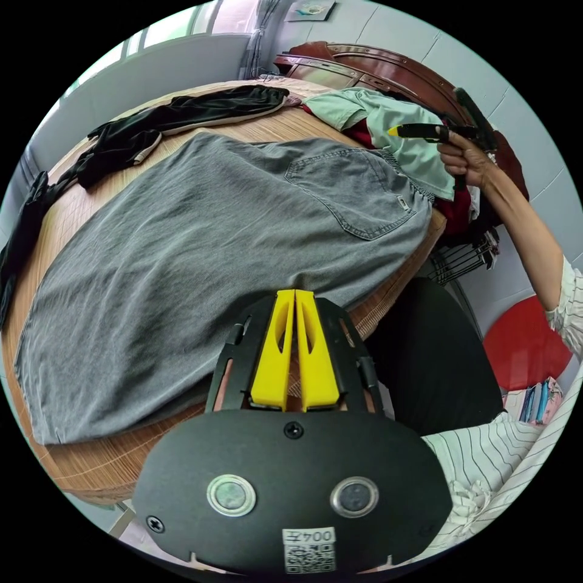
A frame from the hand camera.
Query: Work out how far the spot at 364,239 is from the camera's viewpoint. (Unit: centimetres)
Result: 21.5
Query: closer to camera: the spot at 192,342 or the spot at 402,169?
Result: spot at 192,342
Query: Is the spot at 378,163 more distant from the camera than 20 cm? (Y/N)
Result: Y
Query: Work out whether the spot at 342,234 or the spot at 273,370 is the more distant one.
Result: spot at 342,234
